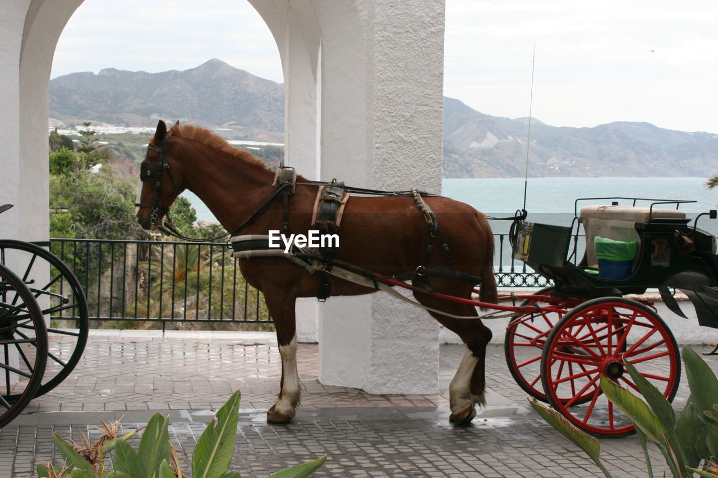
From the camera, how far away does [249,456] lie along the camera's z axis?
200 inches

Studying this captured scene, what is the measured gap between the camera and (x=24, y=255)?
26.8 ft

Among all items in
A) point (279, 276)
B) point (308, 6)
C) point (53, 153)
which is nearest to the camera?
point (279, 276)

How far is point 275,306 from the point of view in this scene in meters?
5.73

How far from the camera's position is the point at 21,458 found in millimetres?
4883

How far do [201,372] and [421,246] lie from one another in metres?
3.14

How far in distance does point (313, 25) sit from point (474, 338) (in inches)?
185

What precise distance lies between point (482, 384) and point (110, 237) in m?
39.1

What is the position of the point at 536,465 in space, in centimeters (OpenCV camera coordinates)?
(119, 152, 502)

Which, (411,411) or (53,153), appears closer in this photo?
(411,411)

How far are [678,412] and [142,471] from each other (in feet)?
17.7

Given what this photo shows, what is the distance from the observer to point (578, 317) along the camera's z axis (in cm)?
559

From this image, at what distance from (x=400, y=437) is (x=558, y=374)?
1.30 metres

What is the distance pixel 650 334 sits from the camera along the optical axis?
5.63 meters

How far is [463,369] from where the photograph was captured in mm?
5918

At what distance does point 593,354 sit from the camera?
5.55 meters

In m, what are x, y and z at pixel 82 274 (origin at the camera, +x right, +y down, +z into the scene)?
(-12.75, 1.66, 34.62)

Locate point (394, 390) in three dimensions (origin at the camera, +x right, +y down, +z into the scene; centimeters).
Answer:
(33, 141, 694)

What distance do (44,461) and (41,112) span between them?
16.5 feet

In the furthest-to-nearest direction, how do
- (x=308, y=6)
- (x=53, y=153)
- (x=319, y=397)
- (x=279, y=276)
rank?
(x=53, y=153)
(x=308, y=6)
(x=319, y=397)
(x=279, y=276)

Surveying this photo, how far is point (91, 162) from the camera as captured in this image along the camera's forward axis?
2359 inches

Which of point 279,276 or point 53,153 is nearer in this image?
point 279,276

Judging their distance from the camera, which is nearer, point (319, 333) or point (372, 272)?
point (372, 272)
